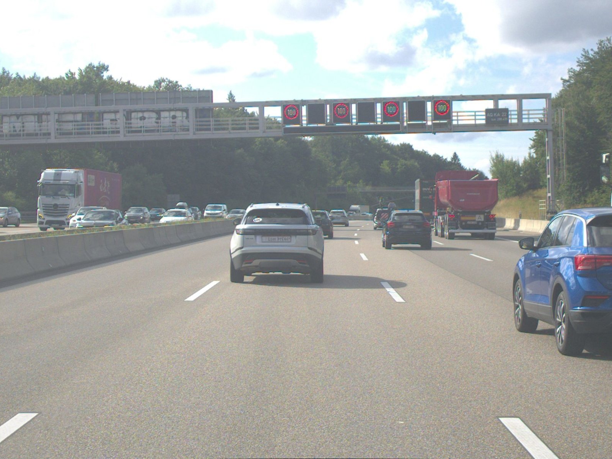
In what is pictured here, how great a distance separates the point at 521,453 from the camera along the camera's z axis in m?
8.29

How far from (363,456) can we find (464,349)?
6.41m

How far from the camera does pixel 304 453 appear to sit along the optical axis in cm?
824

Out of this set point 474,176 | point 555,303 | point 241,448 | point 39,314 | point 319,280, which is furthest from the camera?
point 474,176

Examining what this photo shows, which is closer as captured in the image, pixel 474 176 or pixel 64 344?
pixel 64 344

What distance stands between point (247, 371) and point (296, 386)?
1.12m

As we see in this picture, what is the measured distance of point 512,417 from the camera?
976 centimetres

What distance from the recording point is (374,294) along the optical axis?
23465 millimetres

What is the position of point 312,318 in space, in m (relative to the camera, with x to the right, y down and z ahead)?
(0.09, 1.23, 18.24)

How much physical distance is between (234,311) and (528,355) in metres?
6.51

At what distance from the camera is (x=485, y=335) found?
15.9 meters

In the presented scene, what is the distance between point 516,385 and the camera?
1132 centimetres

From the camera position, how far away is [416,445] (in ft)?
28.0

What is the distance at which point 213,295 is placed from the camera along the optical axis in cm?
2302

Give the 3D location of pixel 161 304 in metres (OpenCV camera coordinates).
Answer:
(-2.29, 1.18, 20.81)

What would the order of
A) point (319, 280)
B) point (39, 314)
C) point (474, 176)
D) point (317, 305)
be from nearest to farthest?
point (39, 314), point (317, 305), point (319, 280), point (474, 176)

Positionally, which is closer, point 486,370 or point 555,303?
point 486,370

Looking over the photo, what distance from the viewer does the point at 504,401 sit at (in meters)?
10.5

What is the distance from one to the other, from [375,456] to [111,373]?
178 inches

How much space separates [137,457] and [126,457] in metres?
0.07

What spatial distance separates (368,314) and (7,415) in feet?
33.0

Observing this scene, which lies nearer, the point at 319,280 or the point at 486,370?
the point at 486,370

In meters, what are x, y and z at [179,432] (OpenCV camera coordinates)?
(-0.87, 1.39, 9.06)
